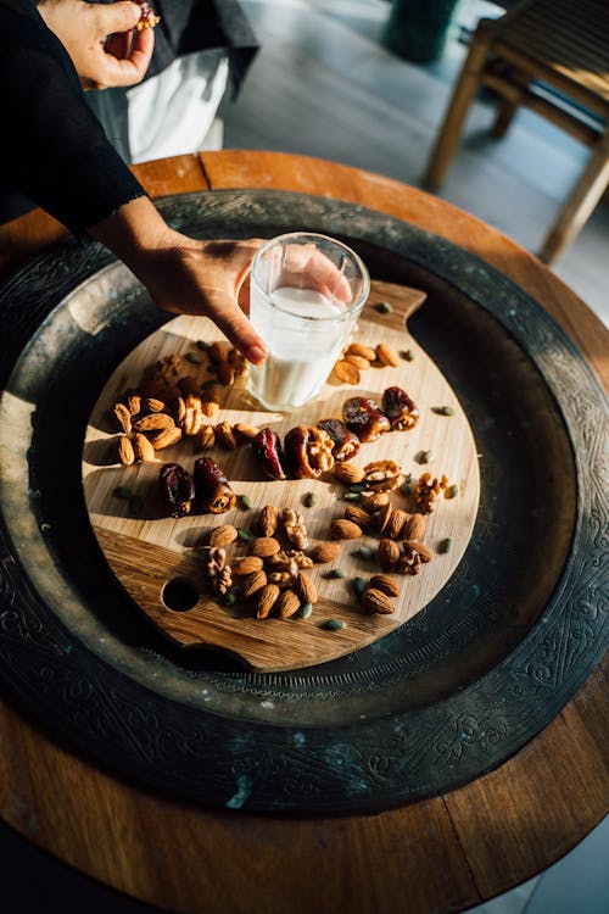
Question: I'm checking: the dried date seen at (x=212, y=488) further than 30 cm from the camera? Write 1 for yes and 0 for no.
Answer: 1

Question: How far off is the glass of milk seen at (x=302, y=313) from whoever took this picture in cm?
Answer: 66.0

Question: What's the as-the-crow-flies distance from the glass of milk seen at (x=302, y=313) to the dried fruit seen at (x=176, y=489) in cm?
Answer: 14.4

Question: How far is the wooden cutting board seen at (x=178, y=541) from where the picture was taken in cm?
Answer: 62.7

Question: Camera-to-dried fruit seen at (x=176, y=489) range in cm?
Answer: 63.6

